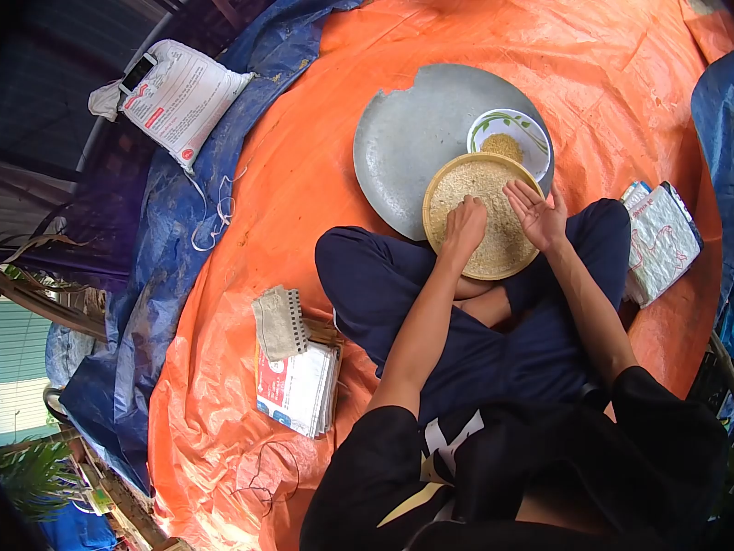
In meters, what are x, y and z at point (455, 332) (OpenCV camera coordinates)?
(0.151, 0.098, 0.463)

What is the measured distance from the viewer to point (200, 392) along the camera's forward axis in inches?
32.93

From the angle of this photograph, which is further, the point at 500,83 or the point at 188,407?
the point at 188,407

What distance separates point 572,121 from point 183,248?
50.15 inches

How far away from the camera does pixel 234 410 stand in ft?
2.672

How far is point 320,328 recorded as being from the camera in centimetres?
69.2

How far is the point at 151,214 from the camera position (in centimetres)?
82.8

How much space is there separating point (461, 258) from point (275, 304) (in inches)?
18.36

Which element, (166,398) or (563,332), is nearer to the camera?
(563,332)

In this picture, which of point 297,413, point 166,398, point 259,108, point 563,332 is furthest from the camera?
point 166,398

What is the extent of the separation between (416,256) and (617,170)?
61.2 cm

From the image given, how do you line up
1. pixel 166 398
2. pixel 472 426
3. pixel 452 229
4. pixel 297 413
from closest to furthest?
pixel 472 426 → pixel 452 229 → pixel 297 413 → pixel 166 398

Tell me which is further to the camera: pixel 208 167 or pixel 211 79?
pixel 208 167

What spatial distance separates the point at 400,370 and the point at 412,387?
1.23 inches

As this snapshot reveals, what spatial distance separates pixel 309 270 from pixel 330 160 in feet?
1.002

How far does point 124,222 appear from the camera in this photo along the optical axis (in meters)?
0.769

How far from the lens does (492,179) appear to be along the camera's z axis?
21.19 inches

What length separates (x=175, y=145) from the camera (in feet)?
2.463

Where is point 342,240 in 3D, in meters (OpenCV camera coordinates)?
(-0.047, -0.067, 0.541)

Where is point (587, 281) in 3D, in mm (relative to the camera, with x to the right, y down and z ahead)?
(370, 14, 368)

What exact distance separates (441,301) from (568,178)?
48.3 cm

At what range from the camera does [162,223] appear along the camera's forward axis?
2.753 ft

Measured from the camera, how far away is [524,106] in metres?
0.526
